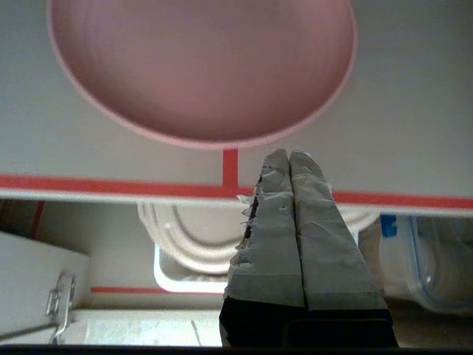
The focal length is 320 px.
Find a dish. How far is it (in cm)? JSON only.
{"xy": [202, 69], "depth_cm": 21.0}
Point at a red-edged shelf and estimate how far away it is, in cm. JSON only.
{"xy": [439, 201], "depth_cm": 22.0}
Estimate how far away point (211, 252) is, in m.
0.277
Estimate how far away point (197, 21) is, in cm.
22.1
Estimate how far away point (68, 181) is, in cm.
18.5
